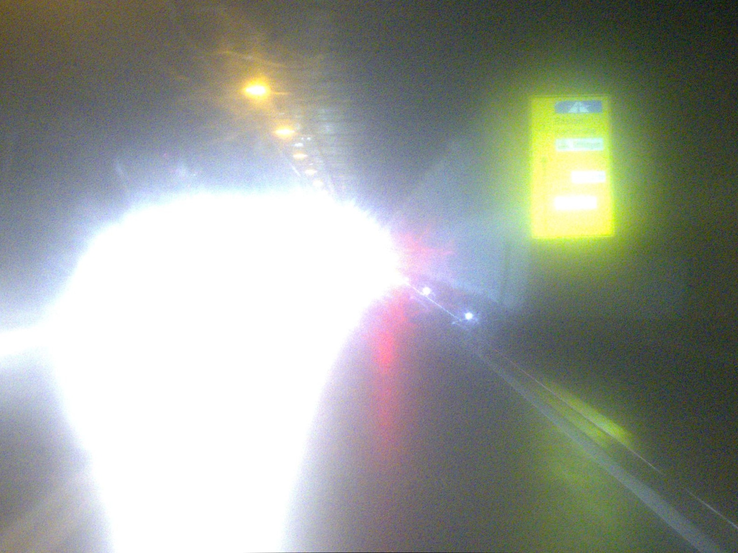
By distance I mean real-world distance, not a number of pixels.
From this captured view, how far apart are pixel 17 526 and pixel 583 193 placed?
1003 inches

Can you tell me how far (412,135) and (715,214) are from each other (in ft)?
21.3

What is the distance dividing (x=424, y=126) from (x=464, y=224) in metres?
2.22

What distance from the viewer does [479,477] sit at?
3317cm

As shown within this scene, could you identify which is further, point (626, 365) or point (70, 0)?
point (626, 365)

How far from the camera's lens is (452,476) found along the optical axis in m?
33.2

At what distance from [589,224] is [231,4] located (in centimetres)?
1331

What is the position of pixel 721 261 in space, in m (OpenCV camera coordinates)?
(7.31, -0.30, 32.79)

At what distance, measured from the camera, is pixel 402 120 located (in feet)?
109

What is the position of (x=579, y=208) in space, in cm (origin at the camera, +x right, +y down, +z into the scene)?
(441, -141, 3311)

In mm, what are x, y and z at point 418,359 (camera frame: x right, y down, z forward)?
(1036, 1735, 33300)

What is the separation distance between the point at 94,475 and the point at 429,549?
22.9m

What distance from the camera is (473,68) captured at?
33.1m

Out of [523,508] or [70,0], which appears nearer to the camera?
[70,0]

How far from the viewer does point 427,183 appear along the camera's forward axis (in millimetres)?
33285

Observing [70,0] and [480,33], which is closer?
[70,0]

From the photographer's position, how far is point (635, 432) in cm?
3293

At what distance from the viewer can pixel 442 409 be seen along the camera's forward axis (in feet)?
109

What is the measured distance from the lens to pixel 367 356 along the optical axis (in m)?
31.8

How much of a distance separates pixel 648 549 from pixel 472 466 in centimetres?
400

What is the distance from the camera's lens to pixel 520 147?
109 ft
